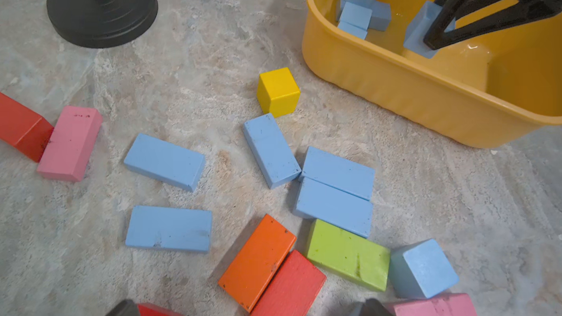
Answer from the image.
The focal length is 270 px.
> Along the hand's own axes, what displacement gets it to the blue block?
right: 15cm, up: 7cm and forward: 20cm
> For the fingers to point straight at the yellow tub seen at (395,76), how much horizontal and vertical travel is needed?
right: 12cm and up: 4cm
> How much approach distance remains between the fingertips and the yellow tub?
16cm
